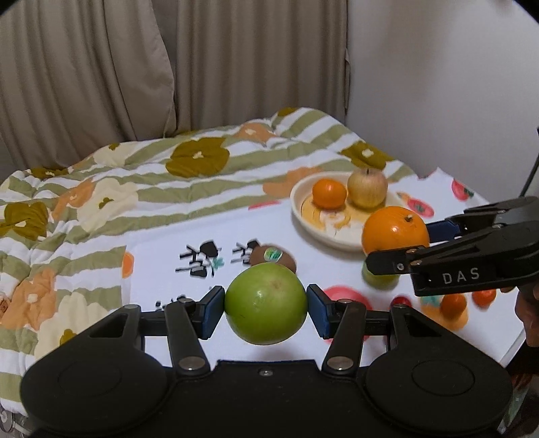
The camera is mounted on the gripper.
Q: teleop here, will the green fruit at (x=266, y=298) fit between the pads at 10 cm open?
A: Yes.
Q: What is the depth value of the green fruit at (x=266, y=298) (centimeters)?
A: Somewhere near 12.9 cm.
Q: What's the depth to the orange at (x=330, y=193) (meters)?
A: The camera is 0.398 m from the orange at (x=330, y=193).
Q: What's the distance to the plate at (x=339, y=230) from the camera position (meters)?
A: 0.383 m or so.
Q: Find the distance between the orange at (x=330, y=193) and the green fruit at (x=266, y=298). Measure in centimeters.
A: Looks like 30.5 cm.
